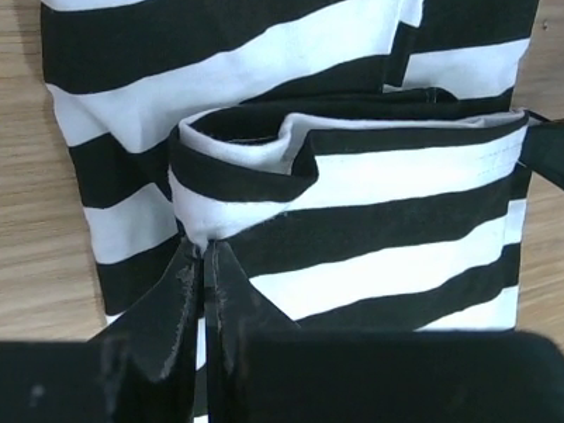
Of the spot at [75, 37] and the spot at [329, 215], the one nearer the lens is the spot at [75, 37].
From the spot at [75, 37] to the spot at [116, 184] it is 0.041 m.
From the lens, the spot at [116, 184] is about 0.144 m away.
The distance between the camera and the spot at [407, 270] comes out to 0.198 m.
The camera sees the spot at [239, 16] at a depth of 0.136 m.
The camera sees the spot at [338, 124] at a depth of 0.157 m.
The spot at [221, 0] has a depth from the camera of 0.132 m.
